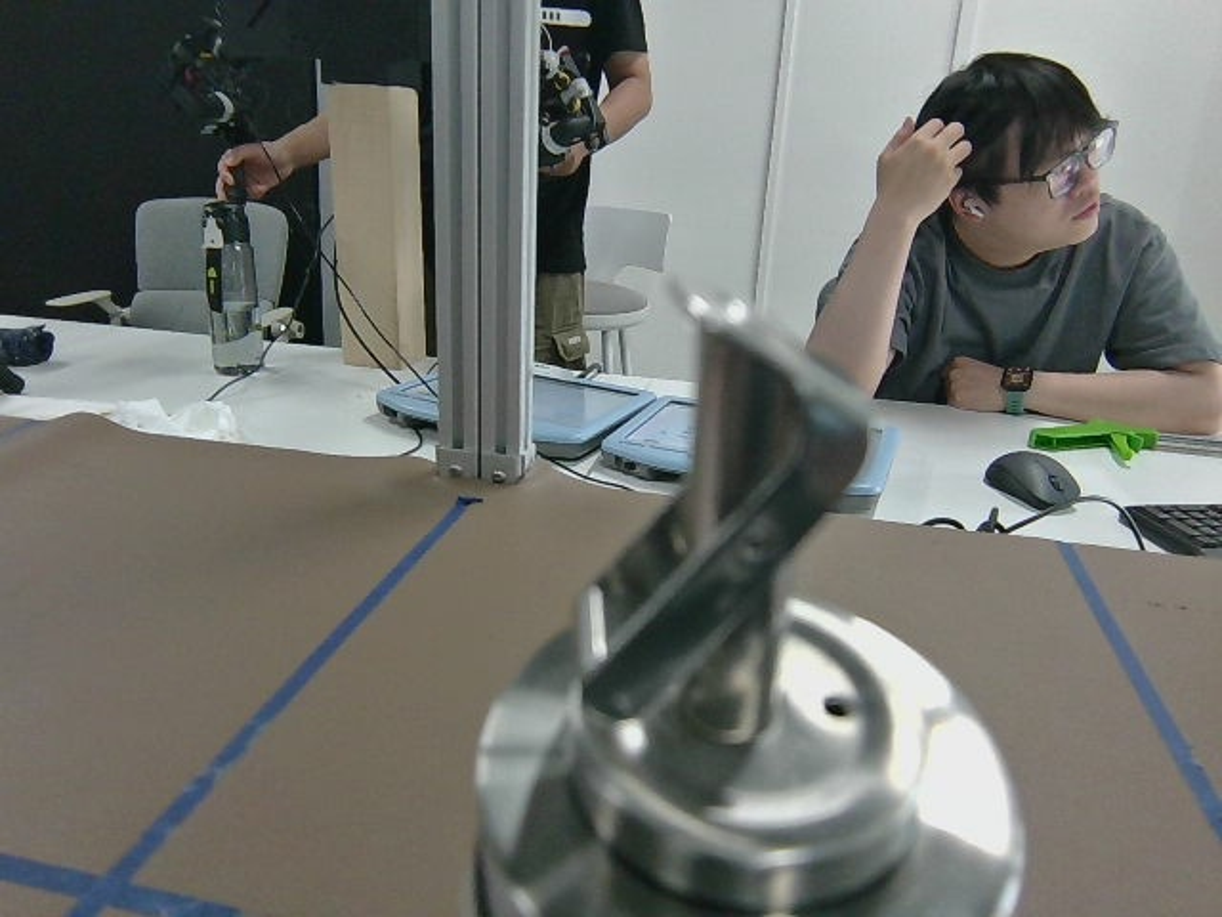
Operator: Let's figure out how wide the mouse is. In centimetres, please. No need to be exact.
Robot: 9 cm
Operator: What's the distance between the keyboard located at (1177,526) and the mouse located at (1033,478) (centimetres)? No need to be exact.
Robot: 14 cm
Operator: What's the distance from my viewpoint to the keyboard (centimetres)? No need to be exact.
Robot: 84 cm
